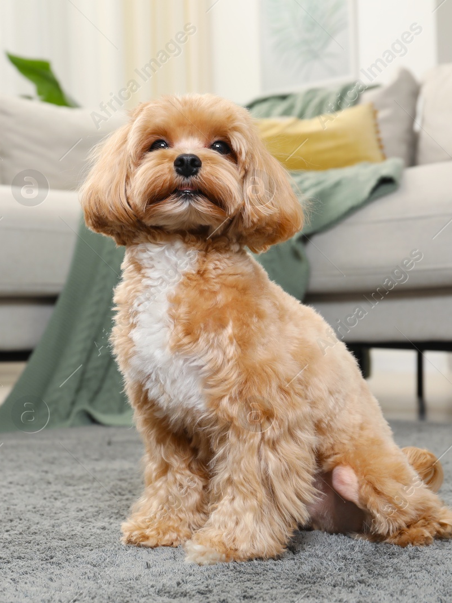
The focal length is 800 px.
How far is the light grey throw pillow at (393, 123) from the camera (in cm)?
308.2
